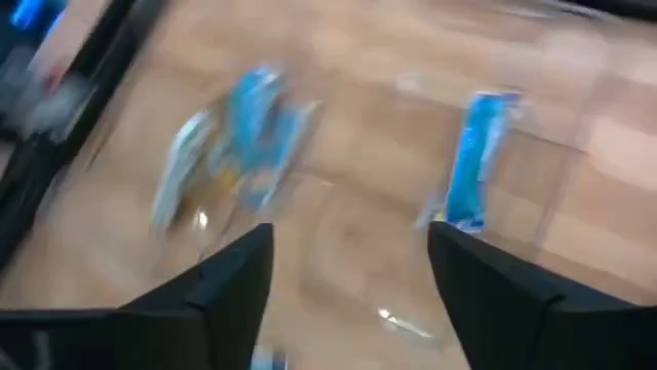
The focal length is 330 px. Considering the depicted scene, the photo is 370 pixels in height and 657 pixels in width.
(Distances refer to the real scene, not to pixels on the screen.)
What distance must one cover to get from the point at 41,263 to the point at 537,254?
545 millimetres

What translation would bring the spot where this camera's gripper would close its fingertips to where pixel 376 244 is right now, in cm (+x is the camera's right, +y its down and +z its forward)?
(3.3, 3.4, 19.3)

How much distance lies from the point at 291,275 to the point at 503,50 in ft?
0.950

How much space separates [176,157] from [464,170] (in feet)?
0.890

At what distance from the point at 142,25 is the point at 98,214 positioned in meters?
0.262

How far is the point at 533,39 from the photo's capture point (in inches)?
11.89

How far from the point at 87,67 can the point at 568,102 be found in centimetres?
56.8

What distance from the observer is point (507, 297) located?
68mm

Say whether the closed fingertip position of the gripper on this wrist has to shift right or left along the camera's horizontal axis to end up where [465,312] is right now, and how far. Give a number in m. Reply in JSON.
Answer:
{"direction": "right", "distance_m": 0.024}

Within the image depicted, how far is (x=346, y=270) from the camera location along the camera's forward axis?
0.304 m

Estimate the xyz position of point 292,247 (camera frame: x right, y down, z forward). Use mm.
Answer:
(-35, 59, 324)

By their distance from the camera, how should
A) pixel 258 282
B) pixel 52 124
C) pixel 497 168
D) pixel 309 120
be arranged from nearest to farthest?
pixel 258 282 → pixel 497 168 → pixel 309 120 → pixel 52 124

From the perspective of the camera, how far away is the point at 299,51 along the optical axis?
0.372m

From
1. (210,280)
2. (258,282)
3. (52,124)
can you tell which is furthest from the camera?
(52,124)

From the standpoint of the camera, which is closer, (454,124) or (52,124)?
(454,124)

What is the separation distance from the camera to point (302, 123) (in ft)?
1.111

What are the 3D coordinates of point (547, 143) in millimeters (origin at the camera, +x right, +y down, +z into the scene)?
(186, -36, 280)

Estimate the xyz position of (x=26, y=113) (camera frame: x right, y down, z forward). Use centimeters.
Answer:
(-42.2, -10.1, 46.2)

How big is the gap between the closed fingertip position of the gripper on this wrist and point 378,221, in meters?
0.200

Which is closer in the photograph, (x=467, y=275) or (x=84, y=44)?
(x=467, y=275)

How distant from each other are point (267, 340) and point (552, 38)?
379 millimetres

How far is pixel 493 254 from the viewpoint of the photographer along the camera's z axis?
80mm

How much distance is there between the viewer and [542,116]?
285 mm

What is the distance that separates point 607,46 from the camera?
0.283 metres

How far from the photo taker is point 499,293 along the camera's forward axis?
2.77 inches

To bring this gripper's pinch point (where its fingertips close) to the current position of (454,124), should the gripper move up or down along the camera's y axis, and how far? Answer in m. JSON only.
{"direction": "up", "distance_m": 0.074}

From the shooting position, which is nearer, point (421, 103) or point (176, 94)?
point (421, 103)
